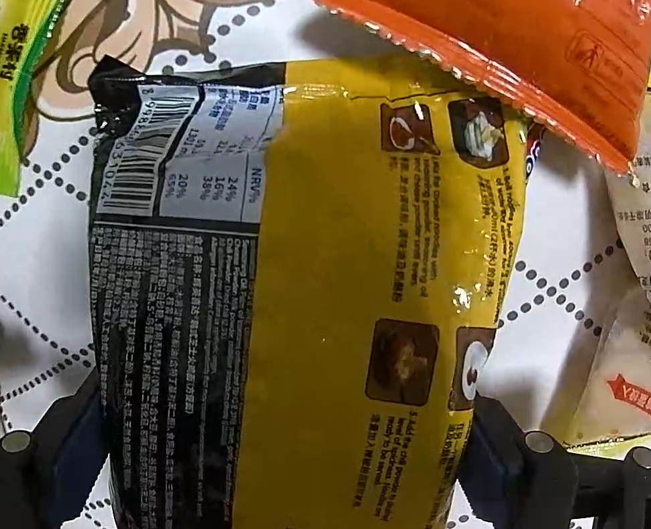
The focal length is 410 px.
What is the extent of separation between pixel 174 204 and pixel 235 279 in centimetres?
2.2

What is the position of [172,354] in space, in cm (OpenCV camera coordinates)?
(-3.2, 1.9, 8.2)

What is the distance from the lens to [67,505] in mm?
60

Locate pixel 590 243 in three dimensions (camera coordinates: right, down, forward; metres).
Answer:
(0.089, -0.006, 0.118)

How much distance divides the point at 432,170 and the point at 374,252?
2.1 centimetres

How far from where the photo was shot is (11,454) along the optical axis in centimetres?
5.7

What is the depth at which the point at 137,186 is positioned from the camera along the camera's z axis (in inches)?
3.38

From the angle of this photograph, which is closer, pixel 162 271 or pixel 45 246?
pixel 162 271

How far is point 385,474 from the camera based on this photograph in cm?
8.1

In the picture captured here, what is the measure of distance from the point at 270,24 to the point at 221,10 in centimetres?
1.6

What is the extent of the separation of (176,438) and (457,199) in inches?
3.11

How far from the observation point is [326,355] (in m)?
0.082

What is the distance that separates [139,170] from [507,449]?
10.4 cm

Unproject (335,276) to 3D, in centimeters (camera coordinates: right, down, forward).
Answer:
(0.2, 0.2, 8.3)

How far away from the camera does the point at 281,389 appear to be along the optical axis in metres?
0.082

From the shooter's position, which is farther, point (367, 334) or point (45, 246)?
point (45, 246)

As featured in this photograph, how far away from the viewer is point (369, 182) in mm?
84

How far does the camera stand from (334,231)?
8.3 cm

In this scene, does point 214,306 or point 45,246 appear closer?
point 214,306

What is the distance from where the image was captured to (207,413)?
0.268ft

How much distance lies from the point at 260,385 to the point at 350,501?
3.4 cm
